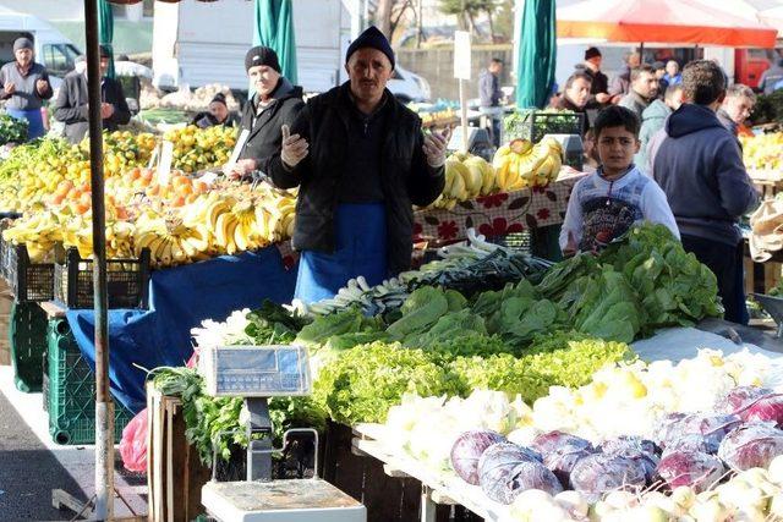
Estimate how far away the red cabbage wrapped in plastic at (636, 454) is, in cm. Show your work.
Edge pixels: (604, 441), (655, 477)
Physical size ~ 16.2 cm
Size in pixels = sqrt((655 - 604)**2 + (477 - 441)**2) = 62 px
Focal length ~ 1430 px
Distance = focal length * physical size / size in pixels = 1430 * 16.2 / 62 = 373.6 cm
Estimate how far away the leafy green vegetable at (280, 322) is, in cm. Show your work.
Edge pixels: (246, 320), (309, 320)
Physical size ~ 24.4 cm
Size in pixels = 309 - 246 = 63 px
Distance = focal length * physical size / size in pixels = 1430 * 24.4 / 63 = 553.8 cm
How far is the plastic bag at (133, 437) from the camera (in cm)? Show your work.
Edge pixels: (143, 409), (142, 474)
Physical size ~ 27.9 cm
Size in pixels = sqrt((143 - 142)**2 + (474 - 409)**2) = 65 px
Distance = focal length * physical size / size in pixels = 1430 * 27.9 / 65 = 613.8 cm
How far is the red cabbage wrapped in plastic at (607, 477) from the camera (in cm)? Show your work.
Edge pixels: (569, 475), (646, 475)
Physical size ~ 18.7 cm
Size in pixels = 646 - 569 = 77 px
Distance = focal length * physical size / size in pixels = 1430 * 18.7 / 77 = 347.3 cm
